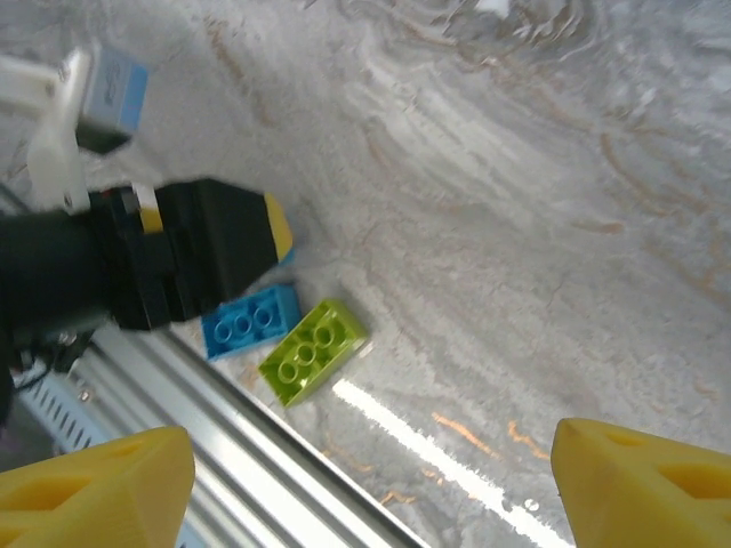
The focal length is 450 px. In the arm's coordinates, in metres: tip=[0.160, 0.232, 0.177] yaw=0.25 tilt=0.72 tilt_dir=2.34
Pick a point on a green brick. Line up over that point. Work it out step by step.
Green brick: pixel (312, 351)
Where the gripper would land: (491, 382)
Gap right in the image ≈ -0.102 m
Gap up in the image ≈ 0.019 m
Image right, in the arm's axes = (cos(yaw), sin(yaw)) = (cos(0.25), sin(0.25)) = (0.969, 0.247)
Image up, in the arm's axes = (-sin(yaw), cos(yaw)) = (-0.247, 0.969)
Move = gap right × image right + gap up × image up = -0.102 × (0.969, 0.247) + 0.019 × (-0.247, 0.969) = (-0.104, -0.007) m
Goal = tip + move = (0.160, 0.232) + (-0.104, -0.007) = (0.056, 0.225) m
Distance to move = √((-0.104)² + (-0.007)²) = 0.104 m
Lined up before moving (within 0.02 m)? 0.104 ≥ 0.02, so no
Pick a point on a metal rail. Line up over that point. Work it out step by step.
Metal rail: pixel (217, 451)
Where the gripper would land: (491, 382)
Gap right in the image ≈ -0.189 m
Gap up in the image ≈ -0.049 m
Image right, in the arm's axes = (cos(yaw), sin(yaw)) = (cos(0.25), sin(0.25)) = (0.969, 0.247)
Image up, in the arm's axes = (-sin(yaw), cos(yaw)) = (-0.247, 0.969)
Move = gap right × image right + gap up × image up = -0.189 × (0.969, 0.247) + (-0.049) × (-0.247, 0.969) = (-0.171, -0.094) m
Goal = tip + move = (0.160, 0.232) + (-0.171, -0.094) = (-0.011, 0.138) m
Distance to move = √((-0.171)² + (-0.094)²) = 0.195 m
Lined up before moving (within 0.02 m)? 0.195 ≥ 0.02, so no
